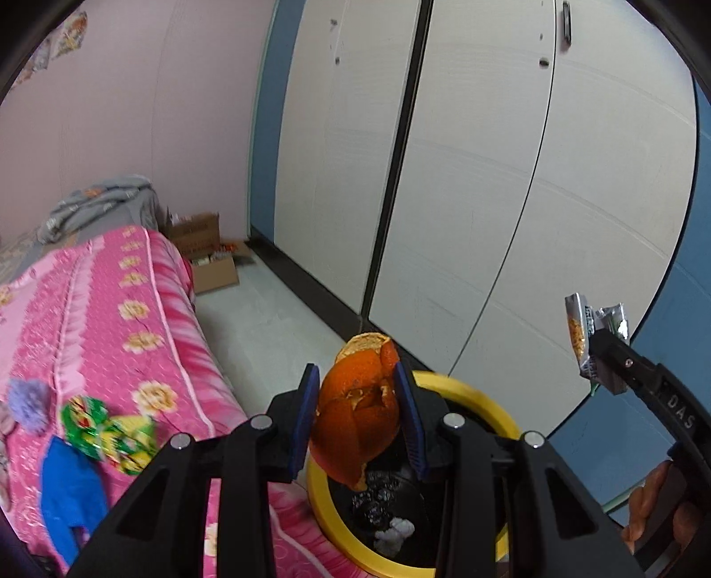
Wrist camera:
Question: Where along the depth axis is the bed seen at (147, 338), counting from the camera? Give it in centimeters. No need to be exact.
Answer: roughly 27 cm

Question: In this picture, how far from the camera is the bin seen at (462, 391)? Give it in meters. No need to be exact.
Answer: roughly 0.34 m

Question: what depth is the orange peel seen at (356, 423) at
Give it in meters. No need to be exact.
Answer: roughly 0.10 m

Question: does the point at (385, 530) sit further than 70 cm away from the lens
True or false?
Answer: false

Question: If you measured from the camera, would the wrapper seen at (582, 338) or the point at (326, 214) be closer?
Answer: the wrapper seen at (582, 338)

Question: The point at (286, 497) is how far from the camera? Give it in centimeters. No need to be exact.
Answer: roughly 19 cm

